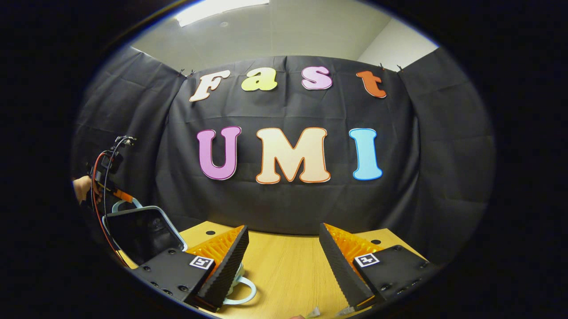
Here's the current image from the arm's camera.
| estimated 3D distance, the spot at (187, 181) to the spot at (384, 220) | 49.2 inches |
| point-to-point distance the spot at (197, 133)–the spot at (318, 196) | 31.7 inches |
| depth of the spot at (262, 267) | 15.6 inches |
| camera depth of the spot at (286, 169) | 26.9 inches |
